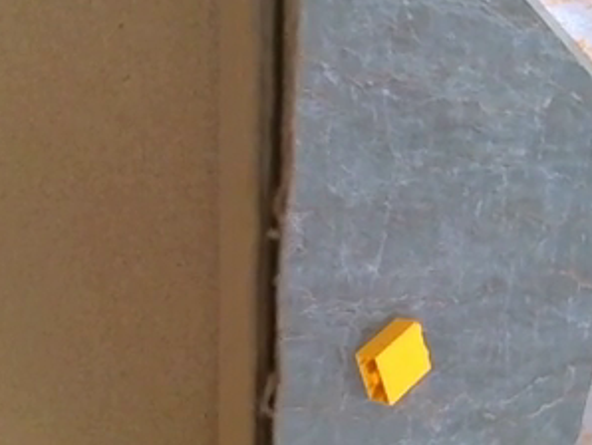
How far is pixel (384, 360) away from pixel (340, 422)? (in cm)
4.1 cm
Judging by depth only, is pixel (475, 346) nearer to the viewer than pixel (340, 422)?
no
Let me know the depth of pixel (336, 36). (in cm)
41.1 cm
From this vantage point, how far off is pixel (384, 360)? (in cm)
42.2 cm
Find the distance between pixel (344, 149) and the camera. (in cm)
41.7 cm
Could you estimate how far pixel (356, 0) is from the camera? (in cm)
41.9 cm
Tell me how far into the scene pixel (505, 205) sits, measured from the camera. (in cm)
52.1 cm
